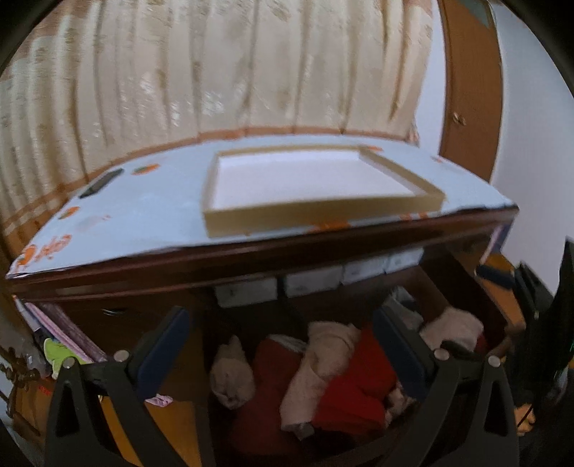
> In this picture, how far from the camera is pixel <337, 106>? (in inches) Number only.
25.1
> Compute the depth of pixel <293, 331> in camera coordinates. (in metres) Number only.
0.291
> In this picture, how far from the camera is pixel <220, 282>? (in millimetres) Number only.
228
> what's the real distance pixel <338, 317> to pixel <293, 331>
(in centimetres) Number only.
7.2
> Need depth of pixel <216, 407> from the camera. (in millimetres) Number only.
154
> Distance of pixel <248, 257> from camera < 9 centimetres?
no
